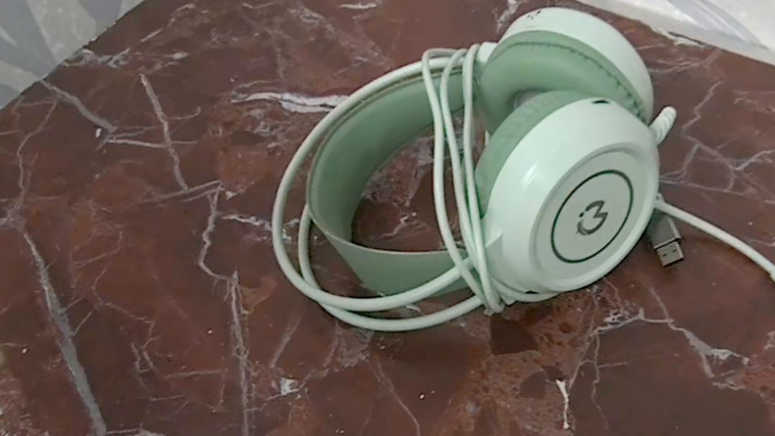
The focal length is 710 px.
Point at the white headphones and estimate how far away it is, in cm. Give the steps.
Position in the image: (547, 208)
Edges: (533, 12), (547, 298)
Size in the image = sqrt((547 - 533)**2 + (298 - 12)**2) = 286 px
Real size ~ 14.7 cm
Distance from the camera = focal length * real size / size in the image = 710 * 14.7 / 286 = 36.5 cm
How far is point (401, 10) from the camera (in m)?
0.58
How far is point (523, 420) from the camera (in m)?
0.37
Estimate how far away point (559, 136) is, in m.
0.34
